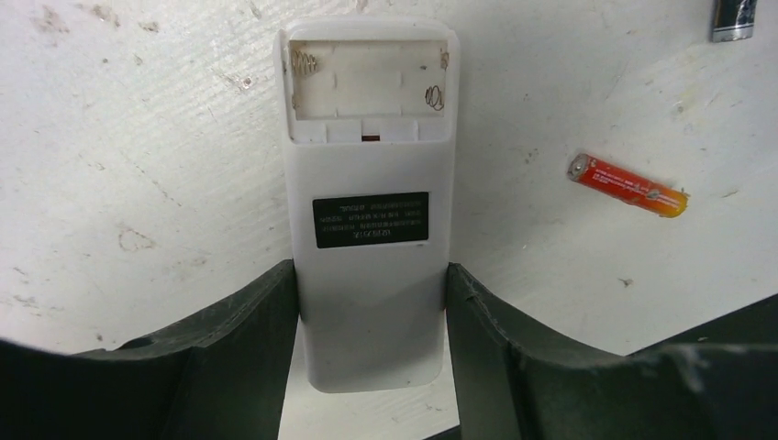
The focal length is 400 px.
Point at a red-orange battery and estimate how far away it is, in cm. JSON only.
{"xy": [595, 173], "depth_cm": 13.8}
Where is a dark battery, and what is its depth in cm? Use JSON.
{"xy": [730, 32], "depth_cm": 12.8}
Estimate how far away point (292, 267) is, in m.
0.135
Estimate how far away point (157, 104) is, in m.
0.131
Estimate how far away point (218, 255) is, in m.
0.151
